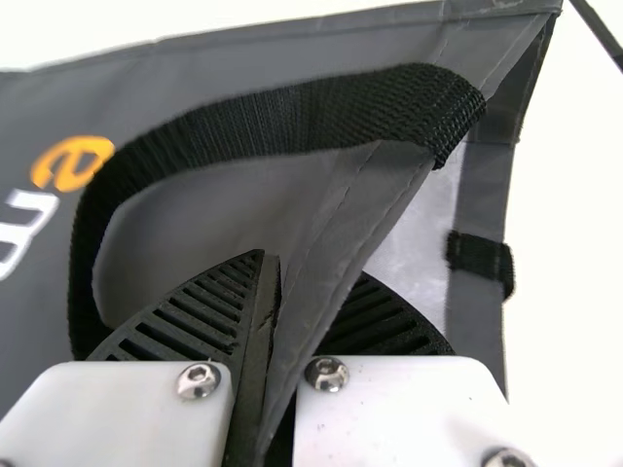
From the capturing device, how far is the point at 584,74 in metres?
0.415

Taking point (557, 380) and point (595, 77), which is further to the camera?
point (595, 77)

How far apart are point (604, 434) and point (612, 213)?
197 mm

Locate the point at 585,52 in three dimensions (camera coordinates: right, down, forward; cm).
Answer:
(30.9, -19.8, 42.4)

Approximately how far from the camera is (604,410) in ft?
1.010

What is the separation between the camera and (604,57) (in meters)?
0.421

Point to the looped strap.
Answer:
(262,122)

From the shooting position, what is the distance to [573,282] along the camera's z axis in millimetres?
342

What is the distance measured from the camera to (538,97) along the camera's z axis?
1.331ft

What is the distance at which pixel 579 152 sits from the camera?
0.384m

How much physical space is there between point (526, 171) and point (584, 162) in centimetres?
6.1

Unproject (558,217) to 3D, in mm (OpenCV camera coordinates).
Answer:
(237, -10, 362)

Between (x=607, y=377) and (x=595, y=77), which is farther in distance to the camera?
(x=595, y=77)

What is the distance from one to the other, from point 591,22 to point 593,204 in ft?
0.765

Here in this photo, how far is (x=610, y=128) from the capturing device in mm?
392

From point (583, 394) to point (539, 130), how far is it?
0.832ft

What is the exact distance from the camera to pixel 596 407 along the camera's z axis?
30.9 centimetres
